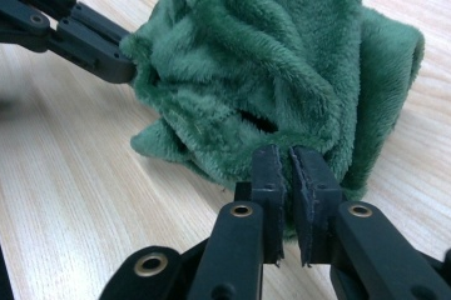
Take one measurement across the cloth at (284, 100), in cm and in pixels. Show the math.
Real span ≈ 12.5 cm
Edges: (140, 100), (404, 100)
Apparent span = 404 - 140 = 264 px
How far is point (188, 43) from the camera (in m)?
0.14
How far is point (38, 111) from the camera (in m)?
0.22
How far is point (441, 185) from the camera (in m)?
0.13
